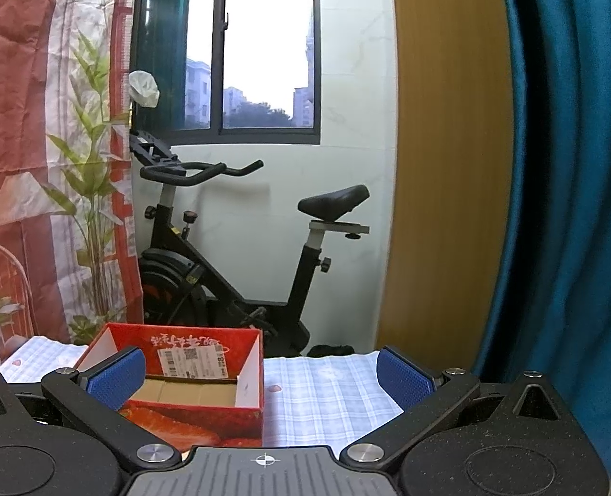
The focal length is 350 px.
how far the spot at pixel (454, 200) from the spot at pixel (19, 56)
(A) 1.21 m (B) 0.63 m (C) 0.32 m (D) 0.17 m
(A)
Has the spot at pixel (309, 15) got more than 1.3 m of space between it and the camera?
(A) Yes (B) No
(A)
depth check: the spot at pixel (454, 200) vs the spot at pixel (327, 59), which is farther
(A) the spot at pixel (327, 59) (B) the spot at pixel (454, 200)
(A)
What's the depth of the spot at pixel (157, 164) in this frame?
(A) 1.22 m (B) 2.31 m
(A)
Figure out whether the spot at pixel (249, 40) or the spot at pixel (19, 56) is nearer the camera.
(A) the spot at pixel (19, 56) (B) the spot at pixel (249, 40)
(A)
